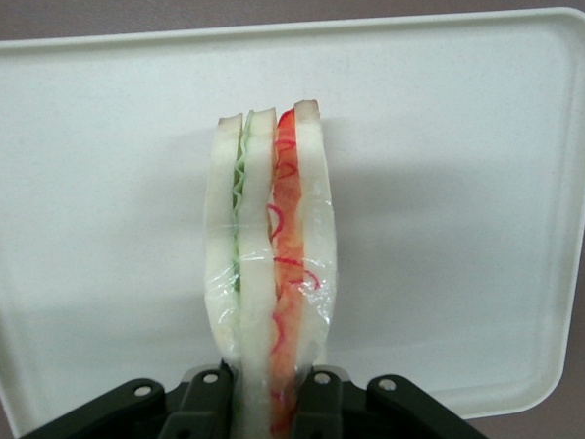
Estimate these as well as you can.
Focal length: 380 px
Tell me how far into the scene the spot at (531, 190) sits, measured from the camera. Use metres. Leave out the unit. 0.237
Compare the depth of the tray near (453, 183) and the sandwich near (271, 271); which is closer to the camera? sandwich
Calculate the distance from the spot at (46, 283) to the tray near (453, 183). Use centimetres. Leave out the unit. 25.8
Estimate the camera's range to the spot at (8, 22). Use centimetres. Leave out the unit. 19.9
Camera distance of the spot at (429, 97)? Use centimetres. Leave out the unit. 21.9
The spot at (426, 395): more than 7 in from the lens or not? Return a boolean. false
